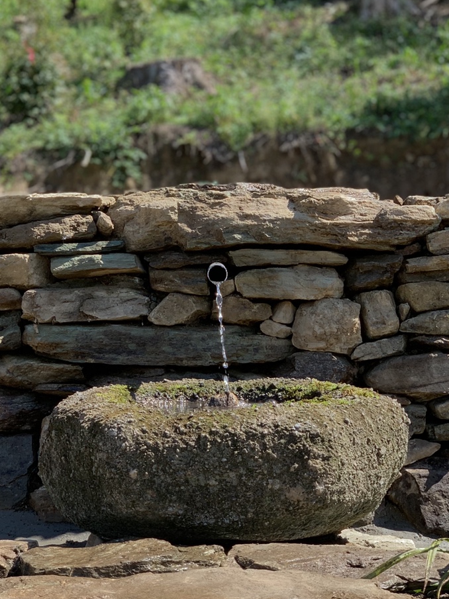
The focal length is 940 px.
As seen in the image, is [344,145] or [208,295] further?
[344,145]

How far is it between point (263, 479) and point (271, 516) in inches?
5.9

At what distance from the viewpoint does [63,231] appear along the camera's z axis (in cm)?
414

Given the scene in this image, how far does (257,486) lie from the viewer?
3.08 metres

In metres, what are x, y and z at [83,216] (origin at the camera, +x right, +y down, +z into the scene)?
(-0.64, -0.37, 4.20)

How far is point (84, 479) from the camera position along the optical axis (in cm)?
321

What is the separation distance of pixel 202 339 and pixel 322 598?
1596 mm

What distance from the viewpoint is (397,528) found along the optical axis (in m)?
4.04

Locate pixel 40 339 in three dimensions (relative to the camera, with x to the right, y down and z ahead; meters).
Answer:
(-0.81, 0.18, 4.14)

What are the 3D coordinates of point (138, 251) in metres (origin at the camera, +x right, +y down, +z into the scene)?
(-0.38, -0.22, 4.17)

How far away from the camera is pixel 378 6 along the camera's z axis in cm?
1112

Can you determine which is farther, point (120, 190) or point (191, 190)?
point (120, 190)

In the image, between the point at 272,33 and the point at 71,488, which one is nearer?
the point at 71,488

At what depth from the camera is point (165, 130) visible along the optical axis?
9.14 m

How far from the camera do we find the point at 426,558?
3.18 m

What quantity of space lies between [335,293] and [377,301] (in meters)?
0.19

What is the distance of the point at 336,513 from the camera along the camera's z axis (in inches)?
126

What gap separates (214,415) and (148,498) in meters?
0.34

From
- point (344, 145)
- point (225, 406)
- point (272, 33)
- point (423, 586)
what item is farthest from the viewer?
point (272, 33)

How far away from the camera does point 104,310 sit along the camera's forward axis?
4141 mm

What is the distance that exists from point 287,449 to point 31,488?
61.0 inches

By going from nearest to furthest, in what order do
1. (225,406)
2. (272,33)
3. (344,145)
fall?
1. (225,406)
2. (344,145)
3. (272,33)

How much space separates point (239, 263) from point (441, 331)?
0.93 m
